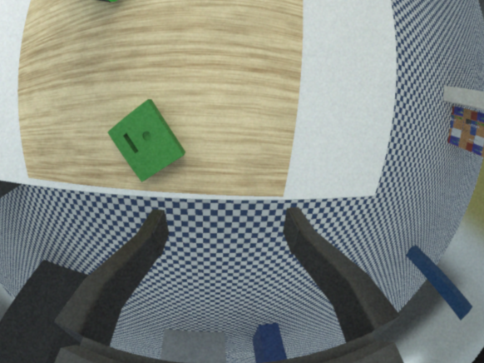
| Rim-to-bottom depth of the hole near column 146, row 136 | 3 millimetres |
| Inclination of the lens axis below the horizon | 65 degrees |
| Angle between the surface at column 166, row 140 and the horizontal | 1 degree |
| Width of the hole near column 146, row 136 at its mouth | 10 millimetres |
